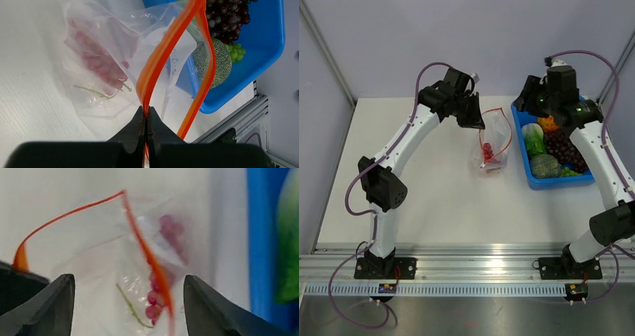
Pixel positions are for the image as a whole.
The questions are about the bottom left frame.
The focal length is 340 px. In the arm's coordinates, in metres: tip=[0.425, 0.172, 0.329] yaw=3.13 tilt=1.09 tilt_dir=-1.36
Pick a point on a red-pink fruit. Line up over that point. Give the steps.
Red-pink fruit: pixel (156, 296)
Going straight down, the gripper lands at: (229, 292)
Gap right in the image ~ -0.098 m
Gap up in the image ~ -0.003 m
Image right, in the arm's axes = (cos(yaw), sin(yaw)) = (cos(3.13), sin(3.13)) = (-1.000, 0.012)
Image up, in the arm's axes = (-sin(yaw), cos(yaw)) = (-0.012, -1.000)
Move = gap right * image right + gap up * image up = -0.098 * (-1.000, 0.012) + (-0.003) * (-0.012, -1.000) = (0.098, 0.002) m
Goal = tip + move = (0.425, 0.172) + (0.098, 0.002) = (0.523, 0.174) m
Distance to move = sqrt(0.098**2 + 0.002**2) = 0.098 m
Lined up before moving (within 0.02 m)? 0.098 >= 0.02, so no
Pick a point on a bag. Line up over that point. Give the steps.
Bag: pixel (111, 313)
Going straight down, the gripper lands at: (229, 292)
Gap right in the image ~ -0.169 m
Gap up in the image ~ -0.027 m
Image right, in the arm's axes = (cos(yaw), sin(yaw)) = (cos(3.13), sin(3.13)) = (-1.000, 0.012)
Image up, in the arm's axes = (-sin(yaw), cos(yaw)) = (-0.012, -1.000)
Move = gap right * image right + gap up * image up = -0.169 * (-1.000, 0.012) + (-0.027) * (-0.012, -1.000) = (0.169, 0.025) m
Goal = tip + move = (0.425, 0.172) + (0.169, 0.025) = (0.594, 0.197) m
Distance to move = sqrt(0.169**2 + 0.025**2) = 0.171 m
Lined up before moving (within 0.02 m)? 0.171 >= 0.02, so no
